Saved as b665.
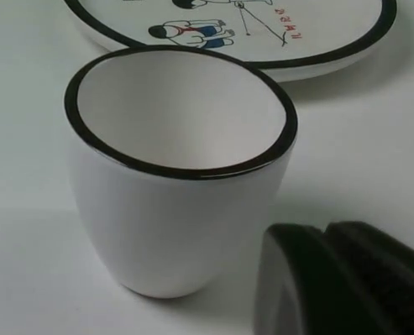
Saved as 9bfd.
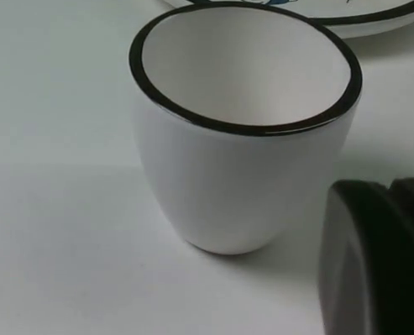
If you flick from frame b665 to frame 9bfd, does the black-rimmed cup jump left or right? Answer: Right.
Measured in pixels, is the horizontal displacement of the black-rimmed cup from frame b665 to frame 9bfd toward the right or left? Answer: Right.
